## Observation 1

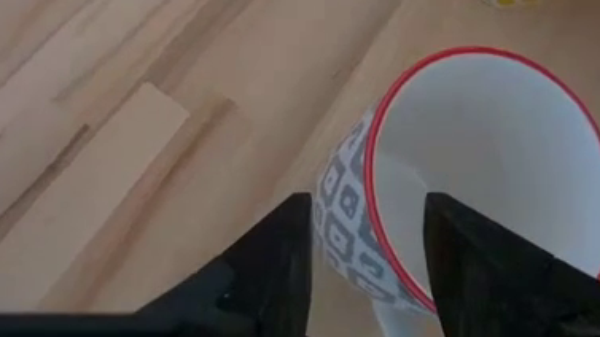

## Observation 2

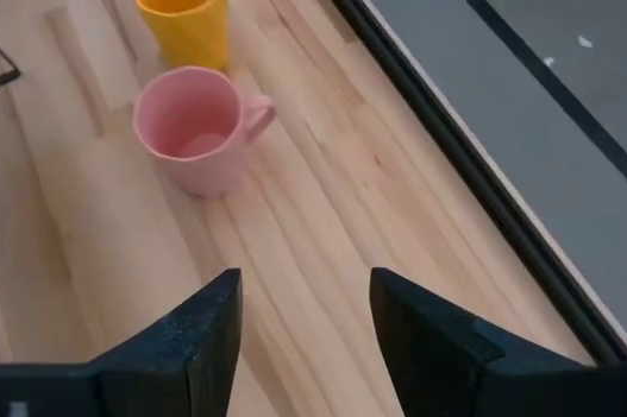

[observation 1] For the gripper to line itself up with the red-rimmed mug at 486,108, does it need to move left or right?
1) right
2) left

1

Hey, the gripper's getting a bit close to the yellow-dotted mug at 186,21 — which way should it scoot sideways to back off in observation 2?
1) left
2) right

2

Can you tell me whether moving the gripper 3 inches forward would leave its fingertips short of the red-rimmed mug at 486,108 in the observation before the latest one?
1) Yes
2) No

2

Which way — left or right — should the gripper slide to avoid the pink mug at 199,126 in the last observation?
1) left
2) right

2

